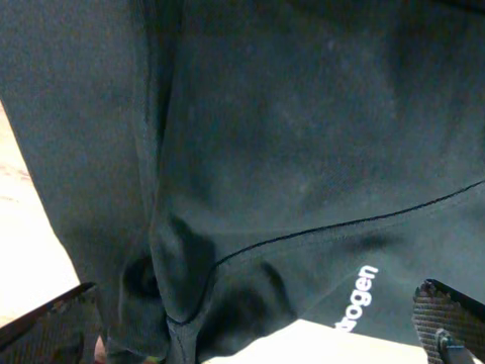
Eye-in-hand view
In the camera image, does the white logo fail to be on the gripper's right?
No.
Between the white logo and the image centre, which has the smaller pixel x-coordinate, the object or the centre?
The centre.
